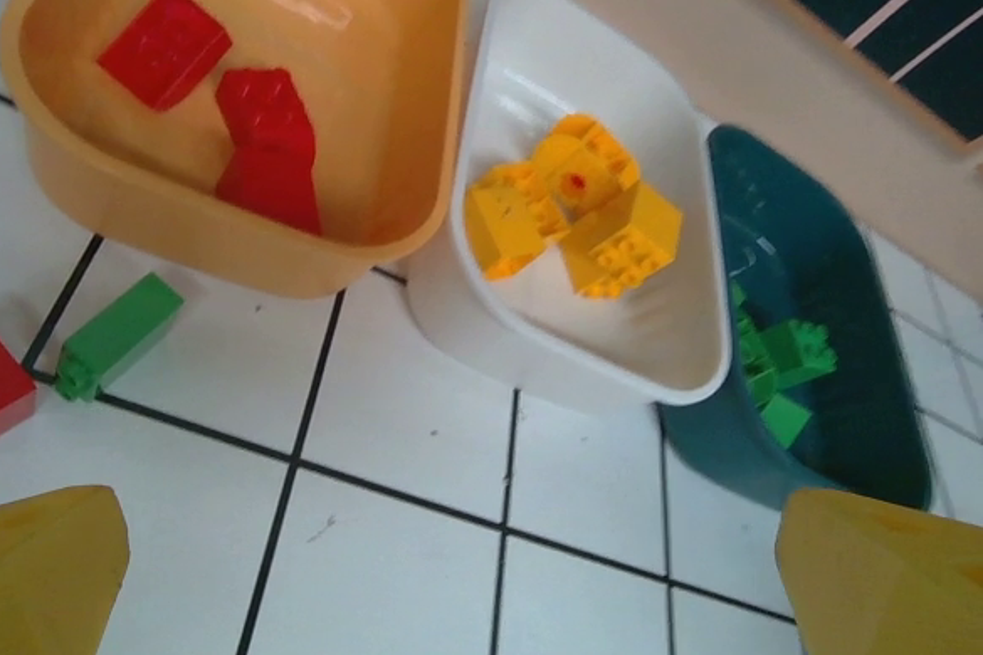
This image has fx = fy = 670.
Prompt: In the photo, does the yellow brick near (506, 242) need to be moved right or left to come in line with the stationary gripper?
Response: left

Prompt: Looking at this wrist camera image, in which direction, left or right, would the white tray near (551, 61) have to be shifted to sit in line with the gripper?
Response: left

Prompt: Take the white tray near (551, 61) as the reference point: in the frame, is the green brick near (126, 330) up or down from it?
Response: down

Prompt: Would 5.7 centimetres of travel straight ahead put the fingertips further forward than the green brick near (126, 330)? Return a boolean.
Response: false

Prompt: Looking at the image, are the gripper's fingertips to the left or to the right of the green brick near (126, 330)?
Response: right

